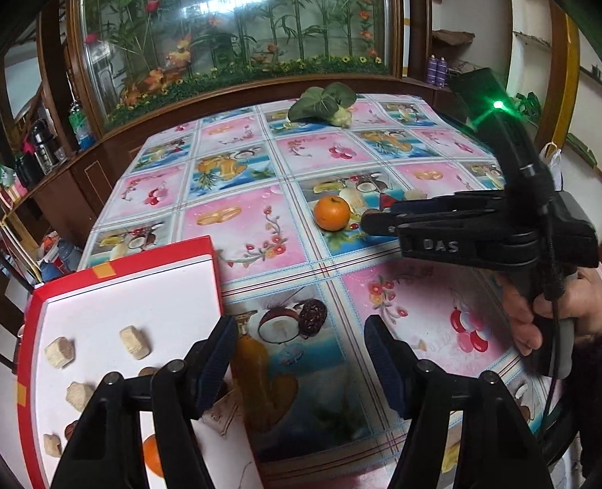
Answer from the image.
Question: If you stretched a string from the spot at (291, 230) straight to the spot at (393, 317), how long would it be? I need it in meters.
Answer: 0.127 meters

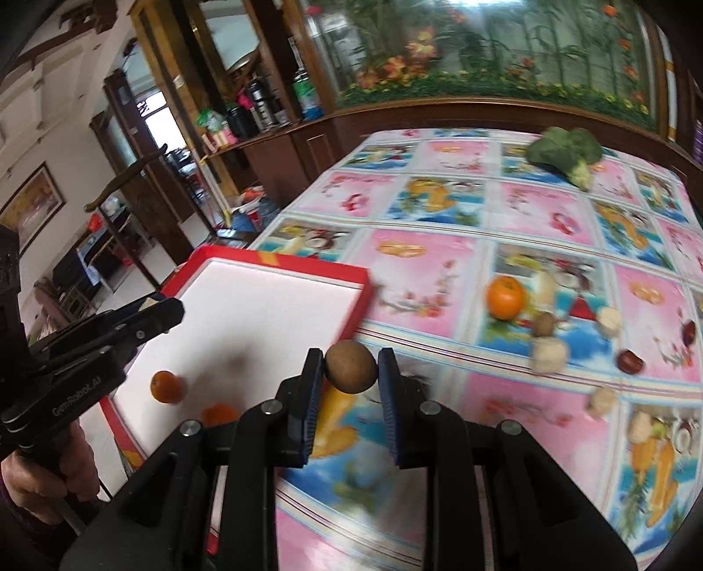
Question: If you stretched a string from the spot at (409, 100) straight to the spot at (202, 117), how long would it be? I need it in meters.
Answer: 1.374 meters

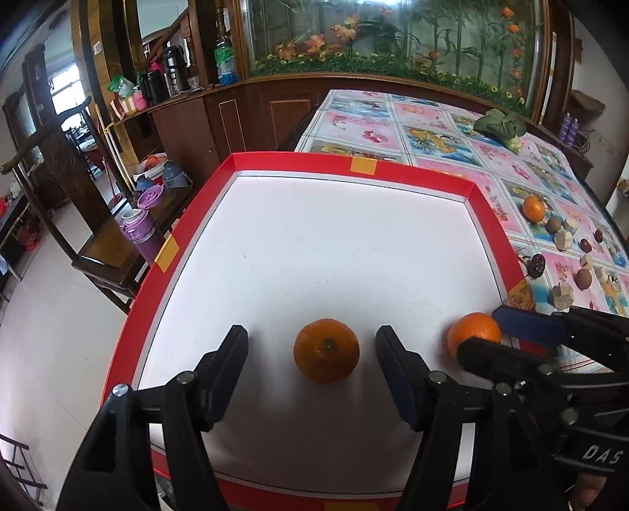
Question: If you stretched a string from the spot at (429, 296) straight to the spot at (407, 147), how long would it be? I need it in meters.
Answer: 0.264 meters

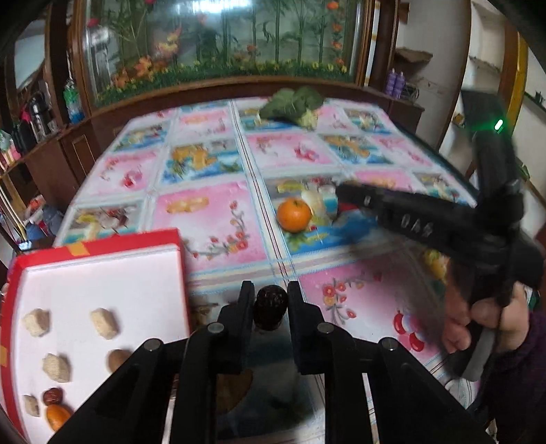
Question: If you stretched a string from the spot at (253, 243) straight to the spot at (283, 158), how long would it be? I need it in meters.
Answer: 0.173 meters

